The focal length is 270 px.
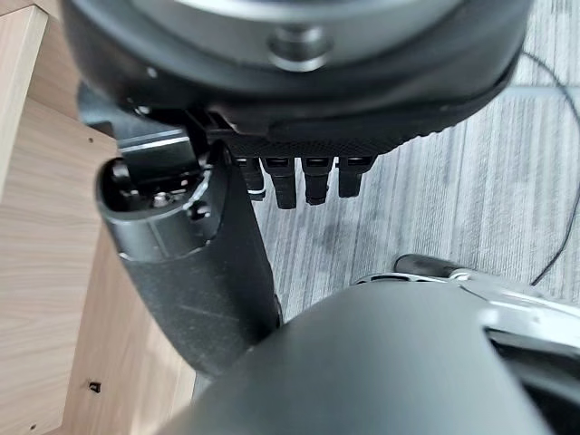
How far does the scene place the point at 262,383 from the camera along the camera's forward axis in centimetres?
6.8

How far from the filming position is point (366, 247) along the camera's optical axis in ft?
1.851

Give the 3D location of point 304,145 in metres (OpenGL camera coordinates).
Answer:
(0.004, 0.022, -0.075)

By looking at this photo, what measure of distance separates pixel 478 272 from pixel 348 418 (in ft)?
1.780

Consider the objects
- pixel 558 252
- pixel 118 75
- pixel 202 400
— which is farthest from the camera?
pixel 558 252

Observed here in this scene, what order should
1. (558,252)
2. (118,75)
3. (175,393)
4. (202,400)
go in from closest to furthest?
(118,75)
(202,400)
(558,252)
(175,393)

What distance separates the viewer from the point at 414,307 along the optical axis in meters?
0.095

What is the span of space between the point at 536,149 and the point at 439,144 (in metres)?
0.159

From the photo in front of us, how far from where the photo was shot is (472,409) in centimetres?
6.3

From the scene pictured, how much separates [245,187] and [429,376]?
69 millimetres

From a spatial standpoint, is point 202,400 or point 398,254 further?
point 398,254

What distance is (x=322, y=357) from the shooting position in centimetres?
7.4

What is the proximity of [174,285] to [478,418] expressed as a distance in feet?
0.241

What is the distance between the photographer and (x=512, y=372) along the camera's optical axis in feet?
0.252

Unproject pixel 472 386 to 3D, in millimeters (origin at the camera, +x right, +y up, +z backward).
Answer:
(47, -41, -70)

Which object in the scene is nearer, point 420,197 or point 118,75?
point 118,75

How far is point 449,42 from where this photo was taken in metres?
0.043

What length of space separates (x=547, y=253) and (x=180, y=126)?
0.625 metres

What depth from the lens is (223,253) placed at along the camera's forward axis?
0.198 feet

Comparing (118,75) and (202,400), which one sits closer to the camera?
(118,75)

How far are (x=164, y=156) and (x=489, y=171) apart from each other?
2.011 feet

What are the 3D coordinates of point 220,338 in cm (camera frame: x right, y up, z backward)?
(-1.8, -3.0, -7.3)

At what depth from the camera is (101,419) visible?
62.8 cm
